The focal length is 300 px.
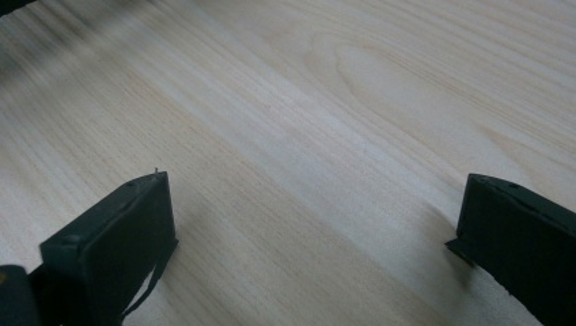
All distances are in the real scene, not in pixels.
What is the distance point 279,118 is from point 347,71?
41mm

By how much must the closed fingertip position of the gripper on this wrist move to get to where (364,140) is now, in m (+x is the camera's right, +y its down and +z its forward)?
(0.023, -0.016, 0.010)

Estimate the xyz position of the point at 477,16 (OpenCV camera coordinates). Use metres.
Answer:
(0.097, -0.074, 0.149)

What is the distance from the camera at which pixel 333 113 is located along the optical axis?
5.08 inches

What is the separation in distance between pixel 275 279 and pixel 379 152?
63 mm

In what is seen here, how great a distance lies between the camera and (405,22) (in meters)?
0.150

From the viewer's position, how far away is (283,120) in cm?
12.8

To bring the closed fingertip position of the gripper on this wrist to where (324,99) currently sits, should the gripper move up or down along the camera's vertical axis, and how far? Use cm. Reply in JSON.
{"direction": "up", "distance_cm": 3.5}

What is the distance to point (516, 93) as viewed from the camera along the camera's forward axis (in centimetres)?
12.8

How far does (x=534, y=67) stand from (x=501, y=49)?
0.62 inches

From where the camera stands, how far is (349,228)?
106mm

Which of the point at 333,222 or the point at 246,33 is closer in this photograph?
the point at 333,222

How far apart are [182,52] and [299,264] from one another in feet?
0.376

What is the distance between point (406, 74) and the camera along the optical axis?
13.7cm

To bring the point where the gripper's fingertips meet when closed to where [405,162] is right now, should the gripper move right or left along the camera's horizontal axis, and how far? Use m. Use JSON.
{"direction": "right", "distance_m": 0.038}

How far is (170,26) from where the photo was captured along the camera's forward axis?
153 millimetres

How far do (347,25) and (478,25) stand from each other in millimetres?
65

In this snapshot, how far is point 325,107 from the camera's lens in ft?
0.428

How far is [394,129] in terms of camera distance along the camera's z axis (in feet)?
0.407

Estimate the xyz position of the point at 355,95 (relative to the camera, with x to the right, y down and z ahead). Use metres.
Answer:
(0.030, -0.030, 0.132)

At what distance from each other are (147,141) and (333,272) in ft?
0.301

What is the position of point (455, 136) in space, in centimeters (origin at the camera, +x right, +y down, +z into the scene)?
(7.0, -1.1, 12.1)

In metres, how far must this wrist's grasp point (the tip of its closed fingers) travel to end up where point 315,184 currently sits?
0.004
